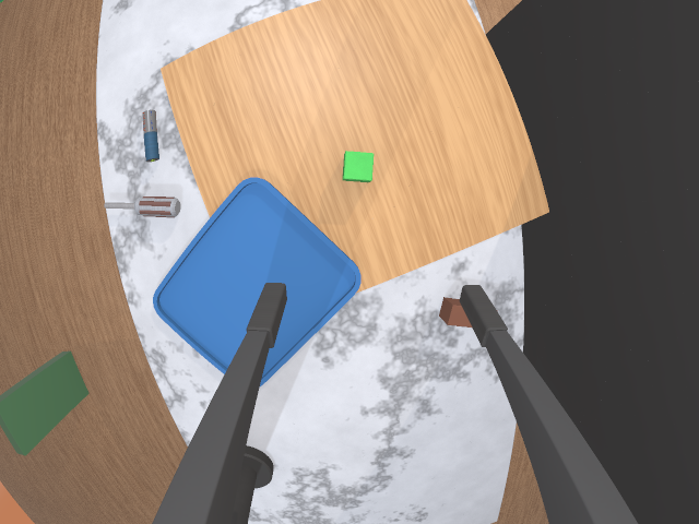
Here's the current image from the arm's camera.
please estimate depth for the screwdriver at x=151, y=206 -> 332 mm
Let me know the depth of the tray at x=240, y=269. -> 373 mm
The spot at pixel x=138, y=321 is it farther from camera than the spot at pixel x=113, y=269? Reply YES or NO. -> NO
